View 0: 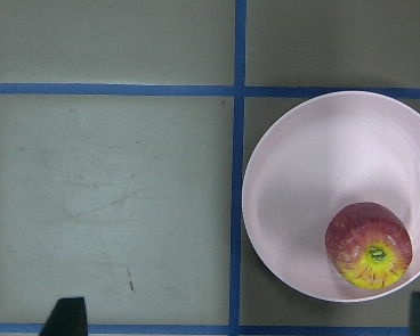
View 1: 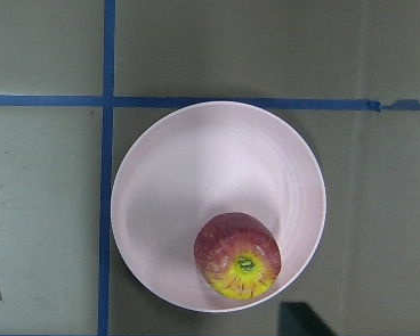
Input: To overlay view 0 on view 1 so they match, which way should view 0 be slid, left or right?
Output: left
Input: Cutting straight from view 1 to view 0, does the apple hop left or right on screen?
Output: right
